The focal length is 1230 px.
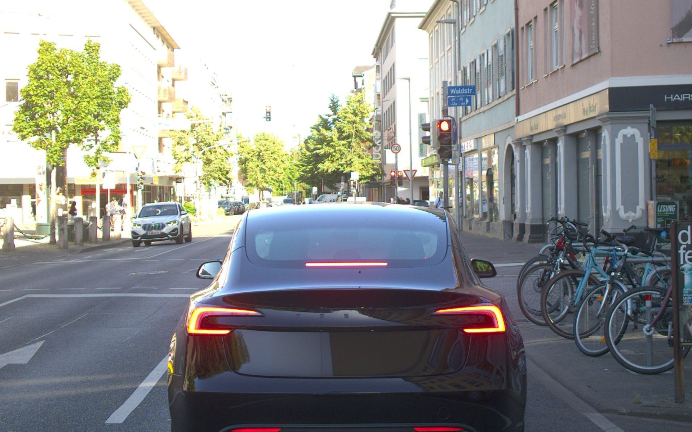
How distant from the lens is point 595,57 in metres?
29.6

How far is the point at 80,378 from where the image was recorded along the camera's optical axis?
34.0 feet

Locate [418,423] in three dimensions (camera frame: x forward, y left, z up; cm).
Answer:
(574, -35, -98)

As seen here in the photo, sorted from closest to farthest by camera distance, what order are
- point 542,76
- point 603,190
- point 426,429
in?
1. point 426,429
2. point 603,190
3. point 542,76

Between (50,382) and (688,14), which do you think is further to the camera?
(688,14)

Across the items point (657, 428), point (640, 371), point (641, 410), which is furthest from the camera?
point (640, 371)

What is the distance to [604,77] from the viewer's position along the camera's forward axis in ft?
95.2

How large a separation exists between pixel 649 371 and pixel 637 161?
17636 millimetres

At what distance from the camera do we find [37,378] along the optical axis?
1032 cm

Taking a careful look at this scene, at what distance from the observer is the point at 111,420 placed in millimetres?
8423

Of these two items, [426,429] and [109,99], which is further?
[109,99]

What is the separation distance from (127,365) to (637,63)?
61.0ft

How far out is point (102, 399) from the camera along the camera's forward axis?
9.23m

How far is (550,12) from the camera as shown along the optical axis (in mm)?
35681

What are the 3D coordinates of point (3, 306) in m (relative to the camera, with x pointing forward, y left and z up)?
(17.75, 4.90, -1.36)

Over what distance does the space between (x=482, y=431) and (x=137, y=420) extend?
3.42 metres

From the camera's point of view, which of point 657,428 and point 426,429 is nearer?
point 426,429

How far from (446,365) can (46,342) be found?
8.16 meters

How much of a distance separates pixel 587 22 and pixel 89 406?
23.8 m

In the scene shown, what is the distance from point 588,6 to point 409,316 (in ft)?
85.4

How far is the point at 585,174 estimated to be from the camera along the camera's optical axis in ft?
106

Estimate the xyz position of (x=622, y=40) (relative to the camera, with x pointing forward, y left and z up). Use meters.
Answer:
(27.30, -6.16, 3.76)

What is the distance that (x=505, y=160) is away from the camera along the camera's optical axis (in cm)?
4588
